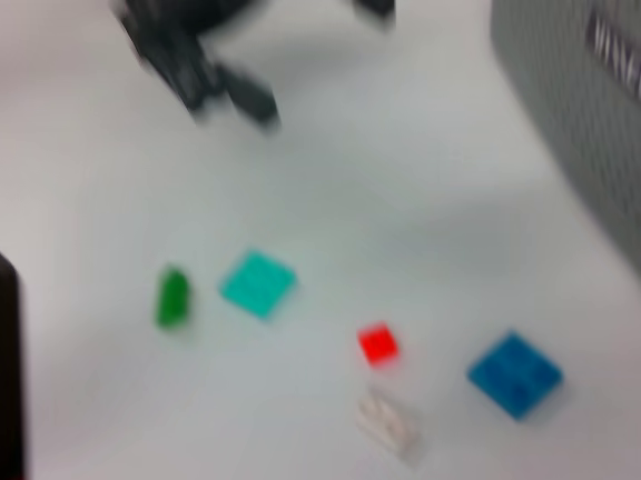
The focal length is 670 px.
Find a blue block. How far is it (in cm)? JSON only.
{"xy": [515, 375], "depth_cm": 31.2}
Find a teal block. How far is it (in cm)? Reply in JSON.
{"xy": [259, 285], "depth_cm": 35.9}
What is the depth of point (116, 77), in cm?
47.2
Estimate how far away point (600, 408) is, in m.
0.306
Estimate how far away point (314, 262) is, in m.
0.368
